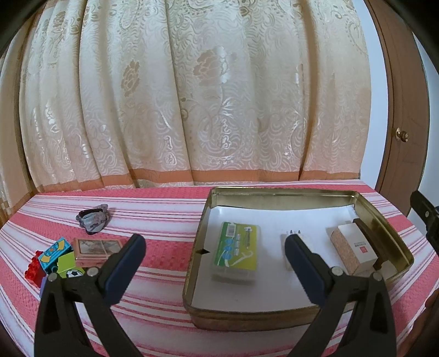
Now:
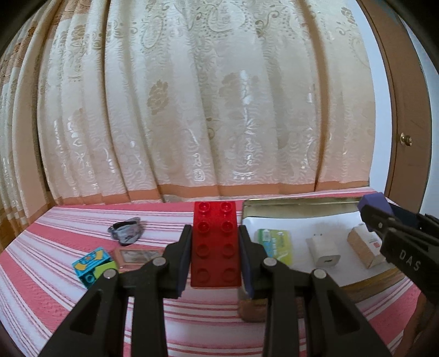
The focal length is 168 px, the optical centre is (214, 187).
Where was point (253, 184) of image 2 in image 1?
[229, 169]
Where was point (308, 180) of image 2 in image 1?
[291, 168]
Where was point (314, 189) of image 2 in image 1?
[298, 178]
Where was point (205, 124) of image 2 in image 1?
[178, 104]
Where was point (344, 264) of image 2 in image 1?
hidden
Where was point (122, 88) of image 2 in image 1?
[94, 71]
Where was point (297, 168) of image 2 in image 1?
[279, 154]
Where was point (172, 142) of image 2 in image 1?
[143, 125]
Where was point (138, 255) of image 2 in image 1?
[95, 245]
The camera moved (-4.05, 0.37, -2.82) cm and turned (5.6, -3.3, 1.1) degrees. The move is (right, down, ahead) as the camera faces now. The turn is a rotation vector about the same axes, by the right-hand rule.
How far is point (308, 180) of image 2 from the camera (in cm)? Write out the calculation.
Same point in image 1: (291, 168)
Lens distortion: too large to triangulate
Estimated depth ≈ 40.4 cm
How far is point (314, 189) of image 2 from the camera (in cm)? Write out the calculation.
Same point in image 1: (298, 178)
Lens distortion: too large to triangulate
Estimated depth ≈ 42.4 cm
